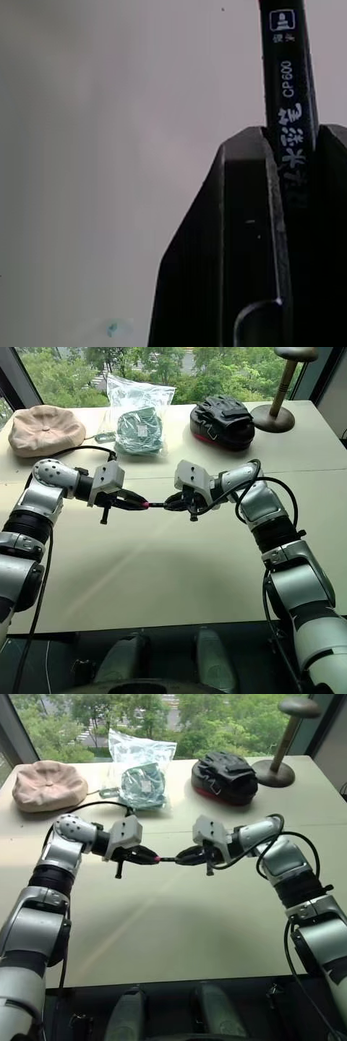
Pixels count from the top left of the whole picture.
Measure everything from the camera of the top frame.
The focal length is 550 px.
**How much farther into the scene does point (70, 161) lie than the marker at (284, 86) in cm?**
7.5

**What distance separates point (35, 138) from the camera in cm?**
17.0

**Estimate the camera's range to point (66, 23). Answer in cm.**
18.8

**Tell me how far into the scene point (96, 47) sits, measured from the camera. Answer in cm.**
18.4

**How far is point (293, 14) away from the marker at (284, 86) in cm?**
1.5

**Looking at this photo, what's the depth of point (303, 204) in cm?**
8.3

